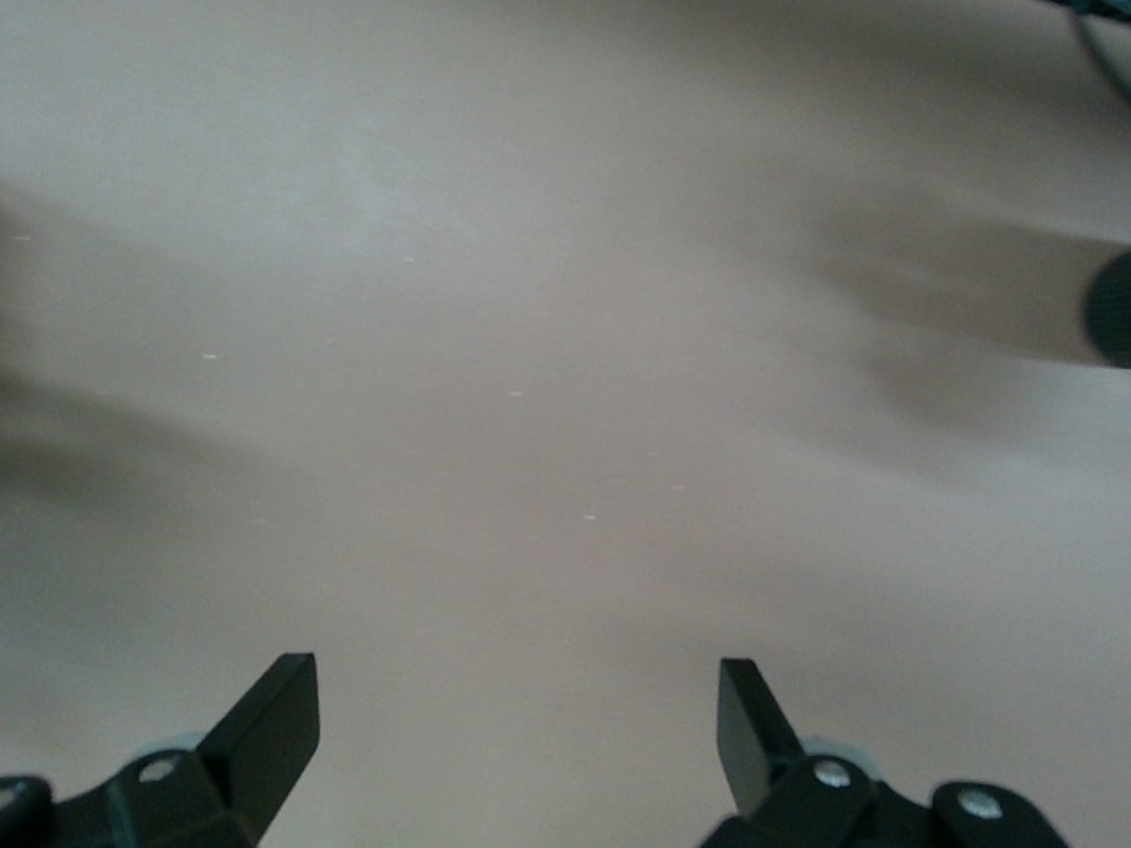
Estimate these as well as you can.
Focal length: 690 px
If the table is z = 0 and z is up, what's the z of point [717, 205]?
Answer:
0.0 centimetres
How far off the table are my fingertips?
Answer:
41.0 centimetres
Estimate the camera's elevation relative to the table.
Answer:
56.5 centimetres
